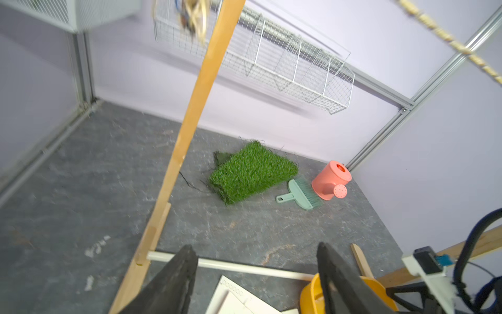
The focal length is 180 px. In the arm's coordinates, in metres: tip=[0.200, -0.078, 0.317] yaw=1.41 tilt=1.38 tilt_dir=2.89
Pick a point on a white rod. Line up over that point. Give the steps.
White rod: pixel (159, 256)
Spot straight below the gripper: below the picture
Offset right in the picture ~ -0.051 m
Offset up in the picture ~ 0.100 m
Picture right, in the arm's axes = (cos(yaw), sin(yaw)) = (cos(1.41), sin(1.41)) = (0.160, 0.987)
Picture up, in the arm's axes = (-sin(yaw), cos(yaw)) = (-0.987, 0.160)
Move = offset right * picture right + offset up * picture up = -0.051 * (0.160, 0.987) + 0.100 * (-0.987, 0.160) = (-0.107, -0.034) m
Target = tip + move = (0.200, -0.078) + (-0.107, -0.034) = (0.093, -0.112) m
Length of the move = sqrt((-0.107)**2 + (-0.034)**2) = 0.112 m
Lined up before moving (within 0.02 m)? 0.112 >= 0.02, so no
